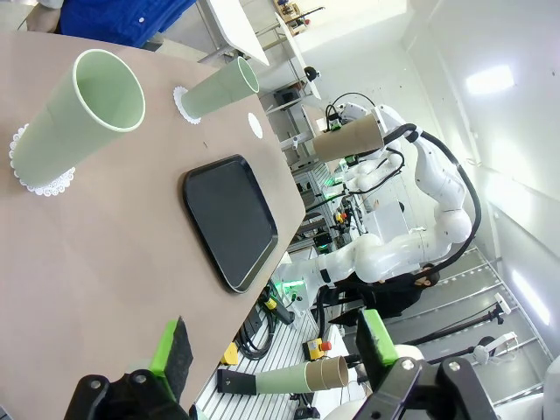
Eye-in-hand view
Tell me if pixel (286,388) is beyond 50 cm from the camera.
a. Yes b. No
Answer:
a. Yes
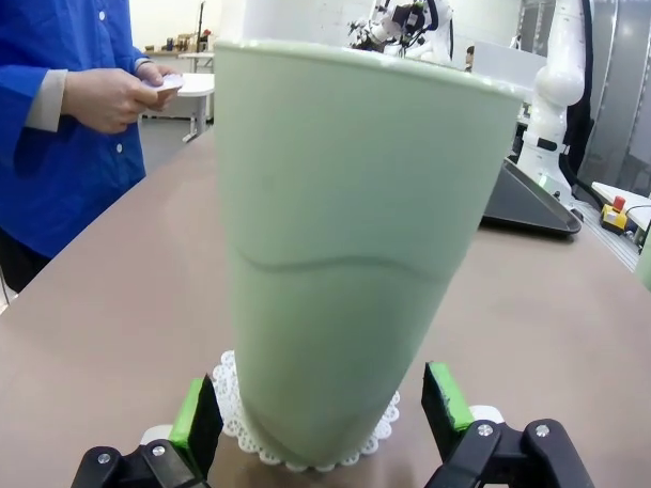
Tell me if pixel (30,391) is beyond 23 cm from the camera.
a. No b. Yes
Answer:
a. No
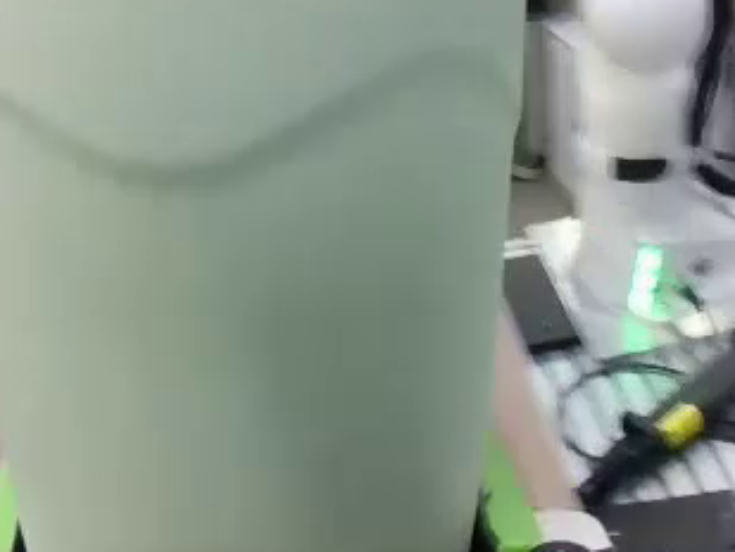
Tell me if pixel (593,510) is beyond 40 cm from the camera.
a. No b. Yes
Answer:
b. Yes
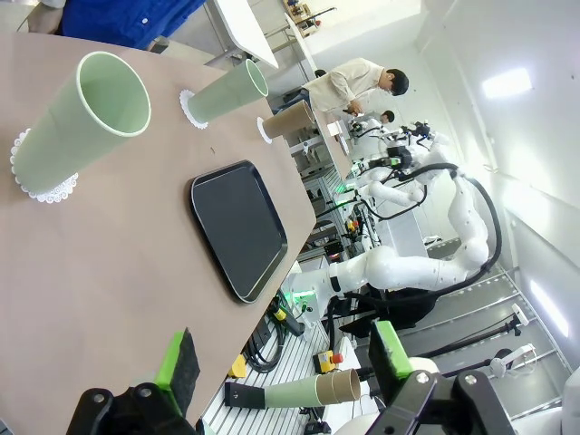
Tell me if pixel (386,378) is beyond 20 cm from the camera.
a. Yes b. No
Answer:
b. No
